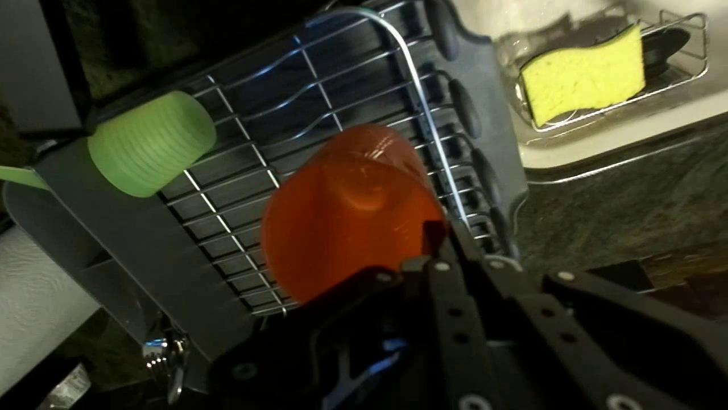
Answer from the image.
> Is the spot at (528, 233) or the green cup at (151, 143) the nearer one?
The green cup at (151, 143).
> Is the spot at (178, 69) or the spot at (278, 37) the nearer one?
The spot at (278, 37).
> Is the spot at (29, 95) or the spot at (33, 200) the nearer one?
The spot at (29, 95).
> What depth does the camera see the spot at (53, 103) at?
8.9 inches.
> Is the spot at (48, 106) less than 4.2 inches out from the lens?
No.
